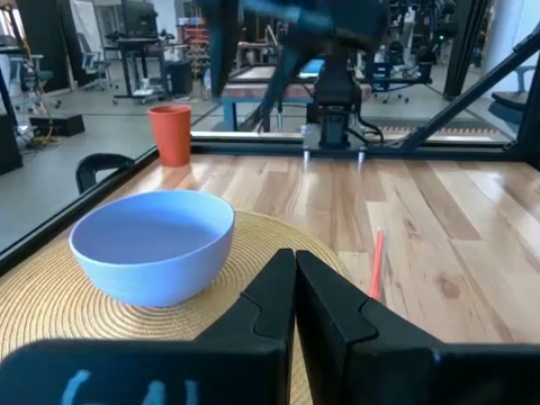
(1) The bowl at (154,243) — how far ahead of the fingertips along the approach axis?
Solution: 26.3 cm
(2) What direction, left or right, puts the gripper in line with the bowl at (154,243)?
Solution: left
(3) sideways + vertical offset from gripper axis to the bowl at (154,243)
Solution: 13.4 cm left, 11.9 cm down
